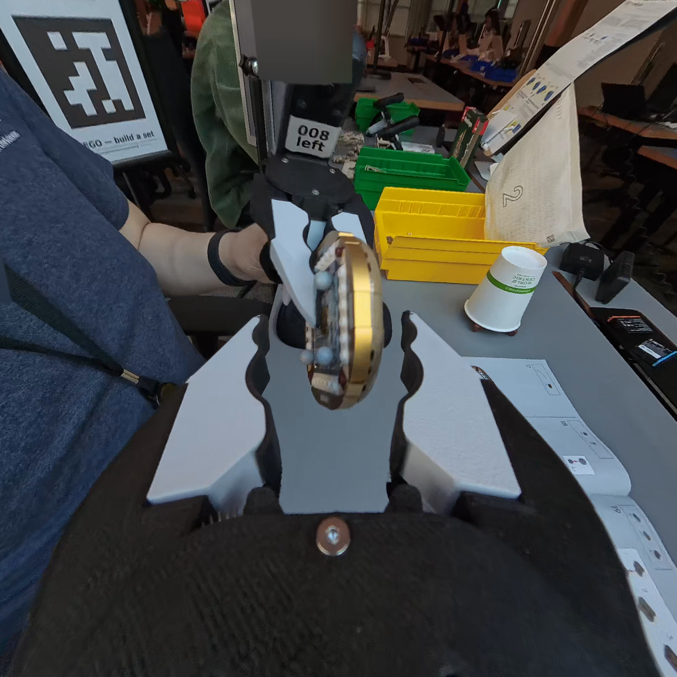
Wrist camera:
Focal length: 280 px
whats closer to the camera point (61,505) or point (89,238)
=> point (61,505)
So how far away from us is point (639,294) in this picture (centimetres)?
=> 58.4
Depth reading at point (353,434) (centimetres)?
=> 34.9
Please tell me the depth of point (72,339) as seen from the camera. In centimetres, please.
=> 22.3
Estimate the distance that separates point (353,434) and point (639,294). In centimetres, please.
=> 67.7
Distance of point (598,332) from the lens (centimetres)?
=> 49.9
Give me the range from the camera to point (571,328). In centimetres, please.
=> 50.2
